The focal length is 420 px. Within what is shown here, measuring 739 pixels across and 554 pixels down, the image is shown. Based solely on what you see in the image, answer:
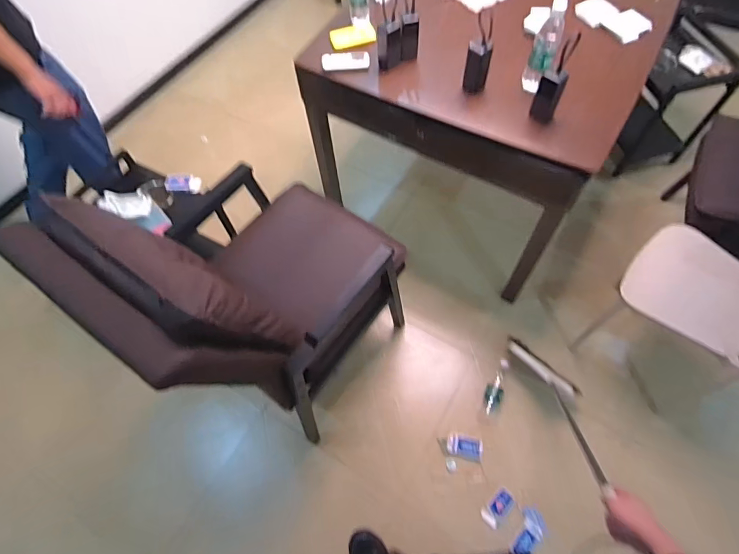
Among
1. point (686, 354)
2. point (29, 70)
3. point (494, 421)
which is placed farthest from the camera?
point (686, 354)

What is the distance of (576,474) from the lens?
1469mm

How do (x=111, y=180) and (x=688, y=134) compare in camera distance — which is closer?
(x=111, y=180)

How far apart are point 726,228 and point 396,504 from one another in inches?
61.60

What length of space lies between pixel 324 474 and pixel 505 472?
64.9 cm

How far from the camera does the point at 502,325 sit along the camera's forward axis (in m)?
1.796

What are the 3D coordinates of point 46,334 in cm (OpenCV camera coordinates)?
(-156.2, 27.6, 203.3)

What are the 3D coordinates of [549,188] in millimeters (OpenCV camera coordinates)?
(518, -256, 1211)

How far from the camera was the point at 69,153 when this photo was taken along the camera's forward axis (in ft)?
5.338

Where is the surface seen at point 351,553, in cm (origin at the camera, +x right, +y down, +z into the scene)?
(-5.8, 91.0, 138.2)

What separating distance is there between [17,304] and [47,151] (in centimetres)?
80.8

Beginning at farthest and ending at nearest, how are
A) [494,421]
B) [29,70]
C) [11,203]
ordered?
[11,203], [494,421], [29,70]

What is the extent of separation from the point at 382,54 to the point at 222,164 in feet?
3.858

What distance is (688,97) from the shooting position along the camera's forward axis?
2.061 metres

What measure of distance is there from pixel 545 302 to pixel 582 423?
1.706 ft

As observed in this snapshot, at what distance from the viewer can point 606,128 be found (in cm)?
118.0

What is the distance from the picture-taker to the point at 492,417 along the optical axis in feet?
5.221

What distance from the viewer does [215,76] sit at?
100.95 inches

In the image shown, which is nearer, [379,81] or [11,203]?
[379,81]

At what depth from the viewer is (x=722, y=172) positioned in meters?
1.535

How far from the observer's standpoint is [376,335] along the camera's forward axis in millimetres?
1727

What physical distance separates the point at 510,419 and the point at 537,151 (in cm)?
98.3

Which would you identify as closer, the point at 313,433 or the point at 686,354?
the point at 313,433
